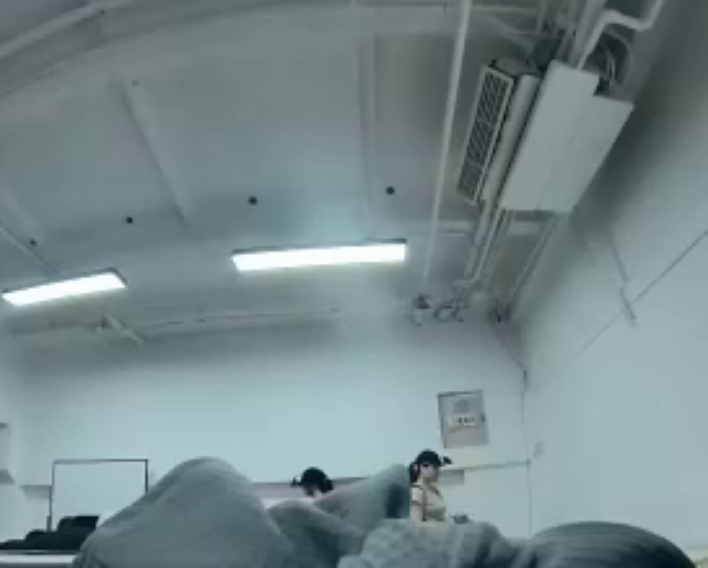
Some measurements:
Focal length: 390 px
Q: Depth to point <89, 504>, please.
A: I'd estimate 126.1 in.
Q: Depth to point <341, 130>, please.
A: I'd estimate 108.9 in.
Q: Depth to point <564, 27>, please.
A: I'd estimate 66.3 in.
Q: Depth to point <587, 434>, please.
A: I'd estimate 96.5 in.
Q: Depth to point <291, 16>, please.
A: I'd estimate 82.2 in.
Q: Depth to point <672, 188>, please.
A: I'd estimate 67.6 in.
